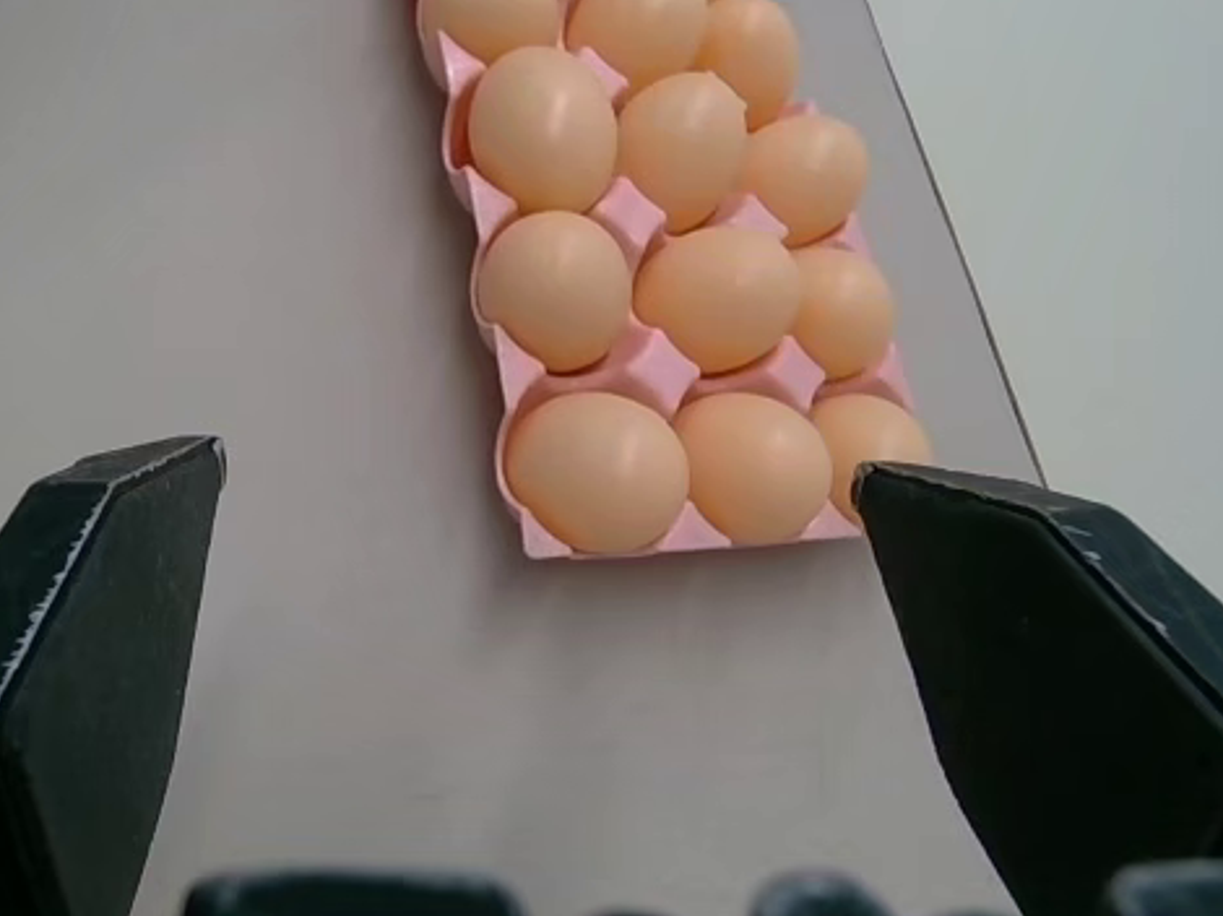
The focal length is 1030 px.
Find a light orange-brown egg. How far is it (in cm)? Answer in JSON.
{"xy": [542, 113], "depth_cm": 26.0}
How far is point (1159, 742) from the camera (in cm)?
6.3
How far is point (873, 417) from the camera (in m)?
0.27
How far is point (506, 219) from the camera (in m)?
0.26
